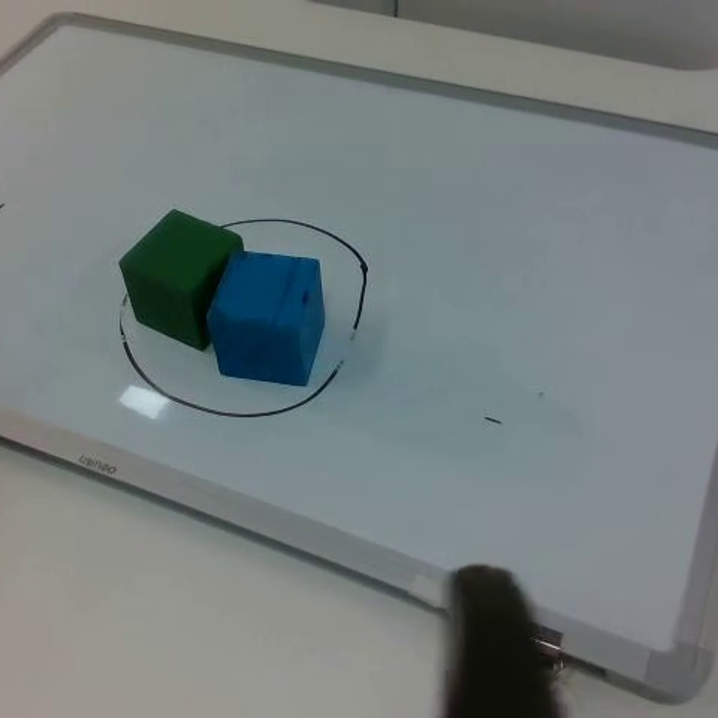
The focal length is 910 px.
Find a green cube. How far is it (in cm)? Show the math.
Position in the image: (177, 277)
Edges: (153, 328), (197, 219)
Size in the image = sqrt((197 - 153)^2 + (328 - 219)^2) = 118 px
Physical size ≈ 6.6 cm
Depth = focal length * physical size / size in the image = 910 * 6.6 / 118 = 50.9 cm
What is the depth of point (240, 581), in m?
0.42
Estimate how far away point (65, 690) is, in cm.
39.5
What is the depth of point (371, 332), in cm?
51.4
